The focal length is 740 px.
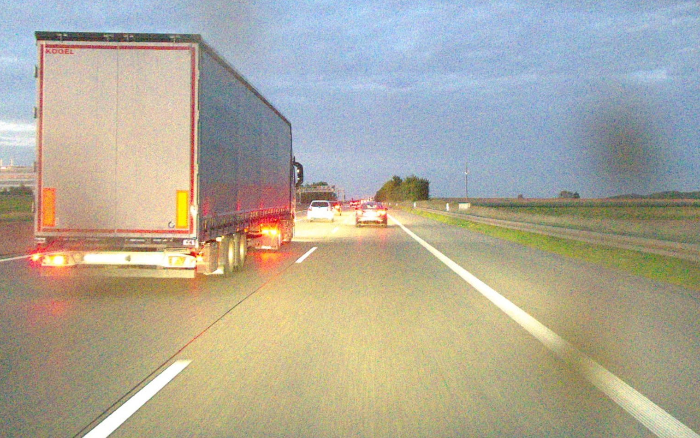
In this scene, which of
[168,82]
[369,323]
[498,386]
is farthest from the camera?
[168,82]

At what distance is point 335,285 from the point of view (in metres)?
13.7

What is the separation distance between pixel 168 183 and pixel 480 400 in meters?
6.04

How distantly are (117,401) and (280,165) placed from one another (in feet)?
54.1

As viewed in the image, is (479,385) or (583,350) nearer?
(479,385)

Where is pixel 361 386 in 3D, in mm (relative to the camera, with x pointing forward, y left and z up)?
(6388, -97, -1358)

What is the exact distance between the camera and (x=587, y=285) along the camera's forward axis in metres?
14.0

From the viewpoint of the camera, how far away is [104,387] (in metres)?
6.28

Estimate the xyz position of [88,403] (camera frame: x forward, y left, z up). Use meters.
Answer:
(5.76, 1.97, -1.33)

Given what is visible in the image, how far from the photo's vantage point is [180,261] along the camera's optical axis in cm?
1095

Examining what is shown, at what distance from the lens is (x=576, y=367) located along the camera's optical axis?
6.90 metres

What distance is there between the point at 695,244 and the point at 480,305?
8272 mm

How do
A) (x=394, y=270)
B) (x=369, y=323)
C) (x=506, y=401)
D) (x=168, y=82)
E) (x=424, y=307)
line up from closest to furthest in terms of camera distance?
(x=506, y=401) < (x=369, y=323) < (x=424, y=307) < (x=168, y=82) < (x=394, y=270)

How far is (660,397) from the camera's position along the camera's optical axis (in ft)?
19.3

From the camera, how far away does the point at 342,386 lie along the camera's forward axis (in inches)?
250

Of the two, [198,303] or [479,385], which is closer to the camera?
[479,385]

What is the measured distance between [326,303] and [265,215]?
26.6ft

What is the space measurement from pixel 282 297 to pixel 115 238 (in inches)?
112

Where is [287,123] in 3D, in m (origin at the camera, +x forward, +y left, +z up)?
(23.63, 1.99, 2.90)

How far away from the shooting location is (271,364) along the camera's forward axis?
7.13m

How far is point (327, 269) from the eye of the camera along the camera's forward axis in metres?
16.9

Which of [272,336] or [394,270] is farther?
[394,270]

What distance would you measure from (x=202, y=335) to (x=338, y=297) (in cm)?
368
